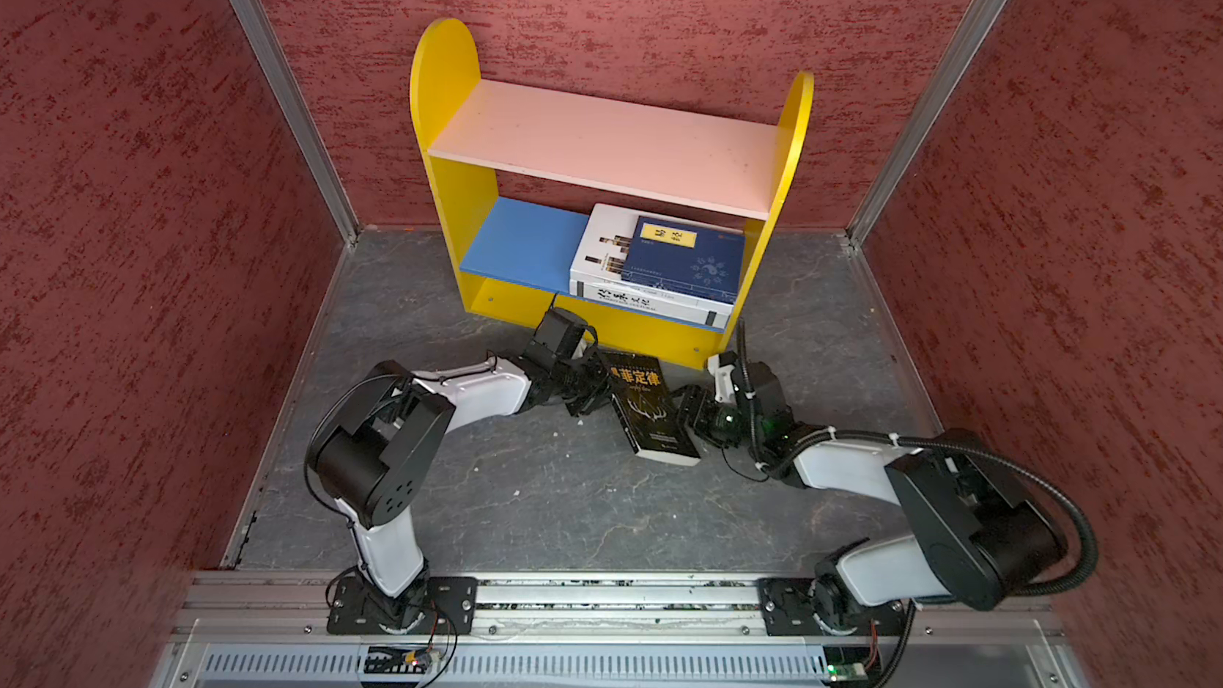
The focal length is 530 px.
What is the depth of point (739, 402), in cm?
75.6
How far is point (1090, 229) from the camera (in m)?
0.709
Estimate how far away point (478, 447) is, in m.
0.911
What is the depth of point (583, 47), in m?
0.934
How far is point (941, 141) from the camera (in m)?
1.011
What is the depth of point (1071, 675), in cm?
72.0
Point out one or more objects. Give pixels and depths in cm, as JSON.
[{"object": "aluminium base rail", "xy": [613, 631], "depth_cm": 74.2}]
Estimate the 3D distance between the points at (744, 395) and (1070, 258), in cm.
49.4
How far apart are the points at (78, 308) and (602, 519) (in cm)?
72.9
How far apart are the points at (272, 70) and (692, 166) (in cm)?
77.2
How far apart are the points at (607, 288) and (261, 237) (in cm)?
62.0
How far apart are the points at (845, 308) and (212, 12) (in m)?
1.254
